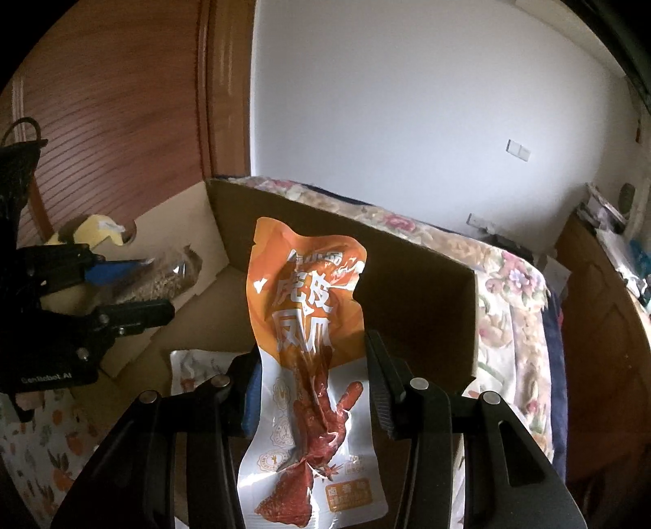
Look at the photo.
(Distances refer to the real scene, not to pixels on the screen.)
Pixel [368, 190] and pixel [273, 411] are 182.3 cm apart.
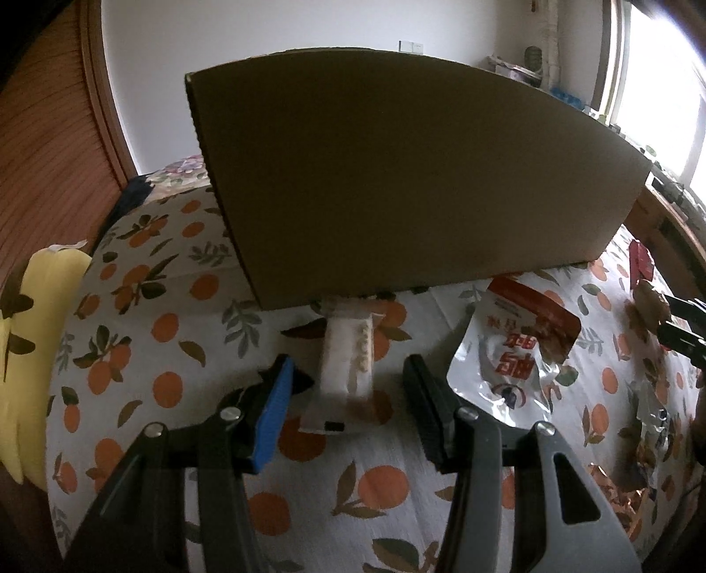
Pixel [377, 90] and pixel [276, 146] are 3.6 cm apart.
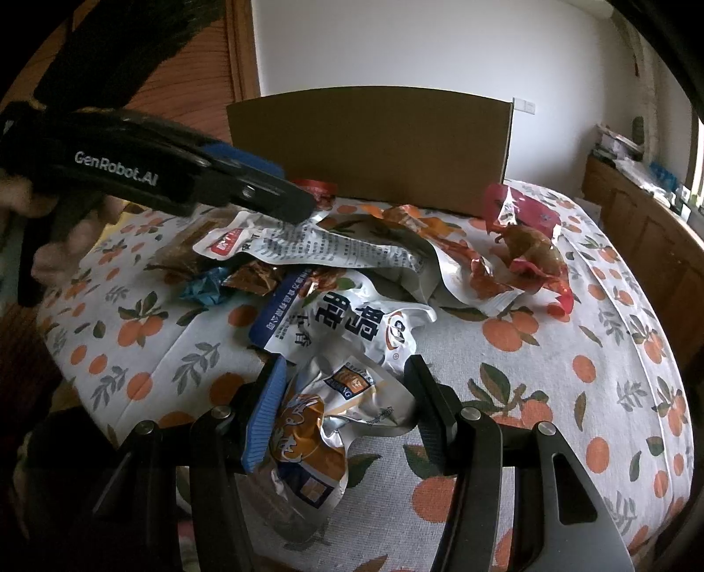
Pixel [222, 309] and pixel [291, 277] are 5.5 cm apart.
